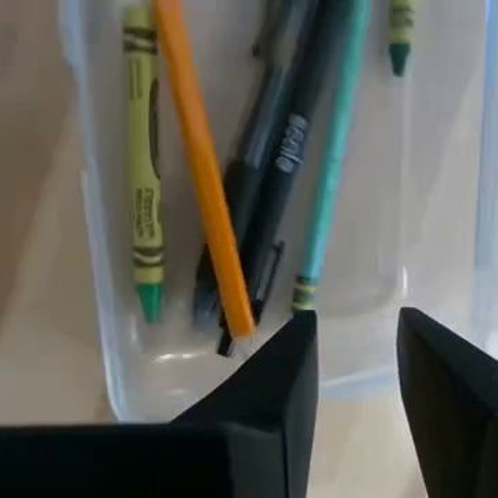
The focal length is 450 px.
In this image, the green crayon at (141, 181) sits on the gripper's left.
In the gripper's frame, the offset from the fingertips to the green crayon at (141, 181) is 0.060 m left, 0.029 m up and 0.032 m forward.
